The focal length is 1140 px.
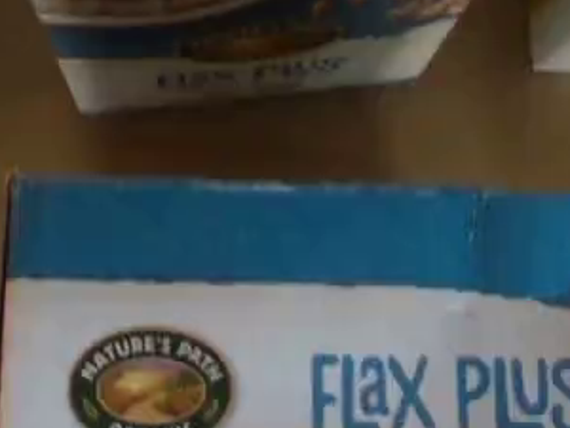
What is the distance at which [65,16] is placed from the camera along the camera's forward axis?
0.983 feet

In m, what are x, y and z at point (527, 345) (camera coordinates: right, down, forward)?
(0.044, 0.024, 0.214)

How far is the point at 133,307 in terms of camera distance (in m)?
0.207

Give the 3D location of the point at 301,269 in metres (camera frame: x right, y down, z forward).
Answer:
(0.003, 0.010, 0.212)

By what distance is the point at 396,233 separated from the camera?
0.214 m

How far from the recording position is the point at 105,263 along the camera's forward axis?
207 mm

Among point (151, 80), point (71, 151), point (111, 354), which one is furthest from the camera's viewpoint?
point (71, 151)

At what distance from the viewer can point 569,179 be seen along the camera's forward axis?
42.3 centimetres

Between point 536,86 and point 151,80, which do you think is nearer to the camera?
point 151,80

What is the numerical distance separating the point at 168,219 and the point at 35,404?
0.132 feet

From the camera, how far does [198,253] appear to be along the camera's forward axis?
0.210 metres

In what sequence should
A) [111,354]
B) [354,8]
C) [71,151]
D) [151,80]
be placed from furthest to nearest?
[71,151] → [151,80] → [354,8] → [111,354]

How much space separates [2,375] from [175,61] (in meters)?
0.168

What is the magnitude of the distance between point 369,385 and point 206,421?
0.030m

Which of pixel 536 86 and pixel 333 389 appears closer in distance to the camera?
pixel 333 389

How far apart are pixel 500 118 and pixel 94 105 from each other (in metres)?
0.149

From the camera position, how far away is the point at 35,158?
0.406 metres

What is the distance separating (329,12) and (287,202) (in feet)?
0.403

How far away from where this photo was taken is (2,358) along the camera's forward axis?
20.2 centimetres

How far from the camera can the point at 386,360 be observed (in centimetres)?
21.2

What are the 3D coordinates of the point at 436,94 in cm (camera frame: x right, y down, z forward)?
(5.6, -4.4, 42.4)

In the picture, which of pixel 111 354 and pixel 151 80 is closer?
pixel 111 354
